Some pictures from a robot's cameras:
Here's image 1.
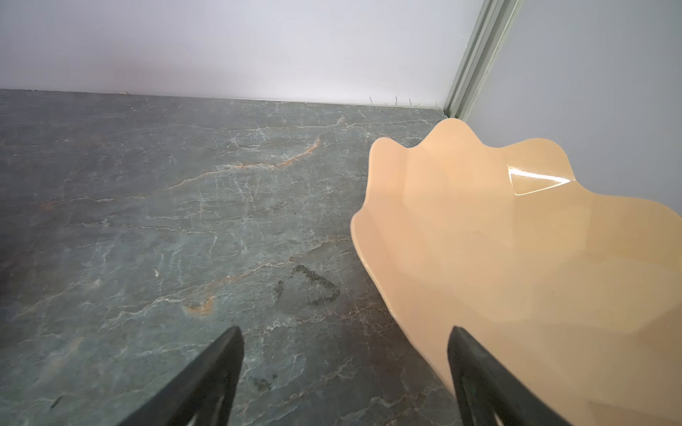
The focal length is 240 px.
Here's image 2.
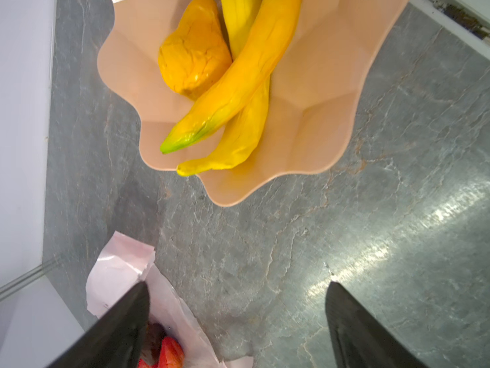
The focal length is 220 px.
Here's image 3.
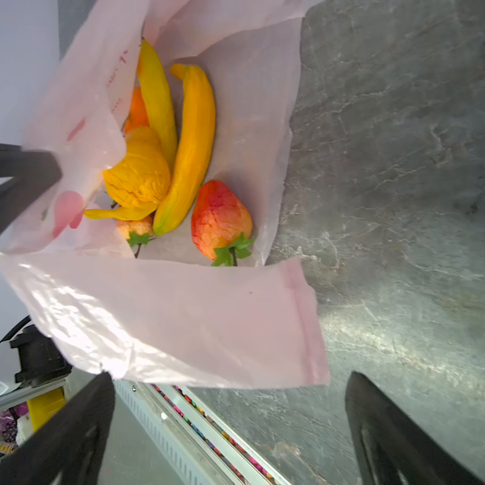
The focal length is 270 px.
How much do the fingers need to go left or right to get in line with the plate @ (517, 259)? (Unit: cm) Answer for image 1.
right 15.8 cm
